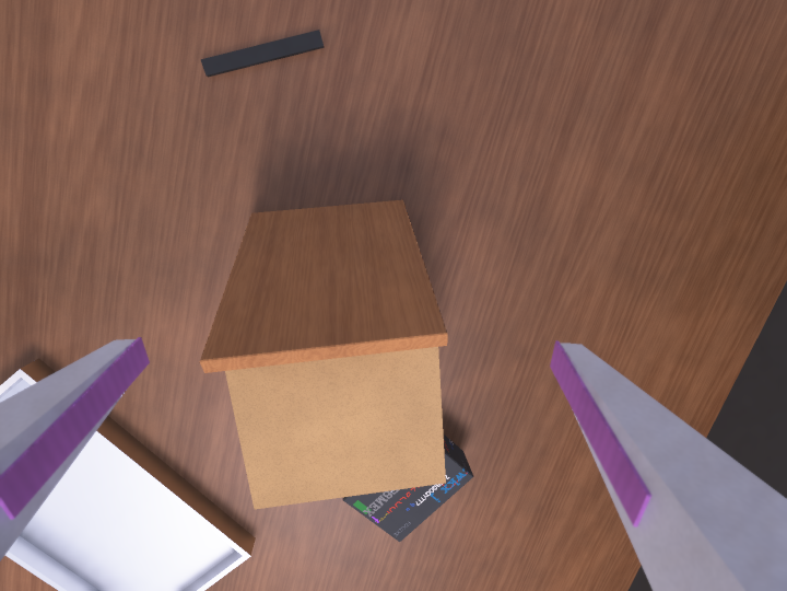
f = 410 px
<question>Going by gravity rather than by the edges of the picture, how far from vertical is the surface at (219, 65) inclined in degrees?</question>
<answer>89</answer>
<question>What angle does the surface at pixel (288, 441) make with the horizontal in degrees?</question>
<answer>0</answer>
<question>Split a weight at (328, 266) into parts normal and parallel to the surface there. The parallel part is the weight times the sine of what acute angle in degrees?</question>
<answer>68</answer>
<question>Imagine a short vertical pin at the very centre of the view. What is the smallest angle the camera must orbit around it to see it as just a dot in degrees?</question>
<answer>16</answer>
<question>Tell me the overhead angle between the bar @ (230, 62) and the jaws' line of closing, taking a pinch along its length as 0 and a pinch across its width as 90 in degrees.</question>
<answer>14</answer>
